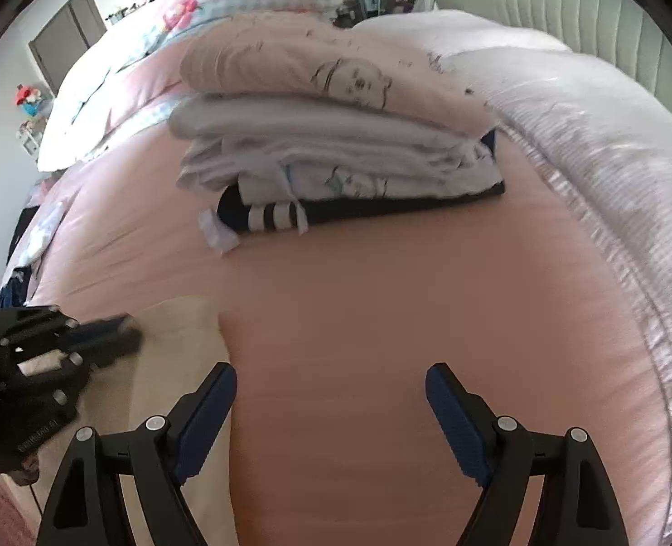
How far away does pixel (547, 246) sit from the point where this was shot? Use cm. 13.8 cm.
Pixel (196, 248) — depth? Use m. 0.201 m.
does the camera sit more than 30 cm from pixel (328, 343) No.
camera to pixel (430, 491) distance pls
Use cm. 8.7 cm.
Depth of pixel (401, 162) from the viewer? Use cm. 15.5 cm.
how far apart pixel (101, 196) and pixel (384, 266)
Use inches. 20.1 in.
